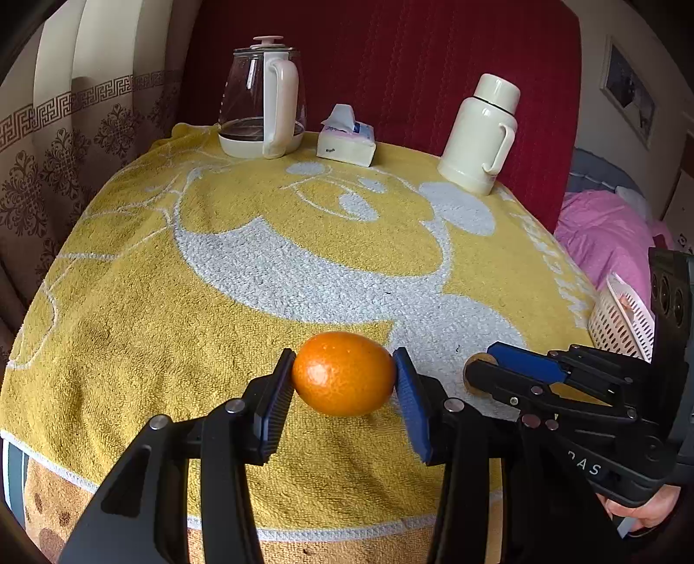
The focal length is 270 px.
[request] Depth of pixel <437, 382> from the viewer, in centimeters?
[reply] Approximately 9.4 cm.
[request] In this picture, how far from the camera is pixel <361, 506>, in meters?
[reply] Looks like 0.102 m.
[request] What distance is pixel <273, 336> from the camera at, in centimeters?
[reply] It's about 17.2 cm away.
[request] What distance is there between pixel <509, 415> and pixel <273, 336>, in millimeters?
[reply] I get 181 mm.
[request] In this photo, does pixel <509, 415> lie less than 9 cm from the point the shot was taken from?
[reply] No
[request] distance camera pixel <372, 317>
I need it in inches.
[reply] Its depth is about 7.9 in.
